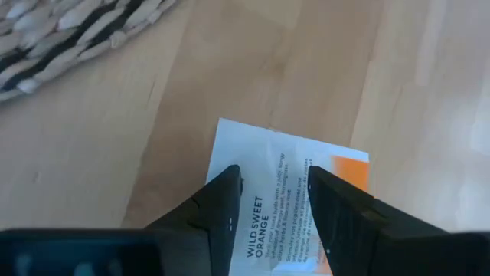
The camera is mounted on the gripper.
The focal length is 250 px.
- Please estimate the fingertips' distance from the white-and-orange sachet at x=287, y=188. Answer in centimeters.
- 0.9 cm.
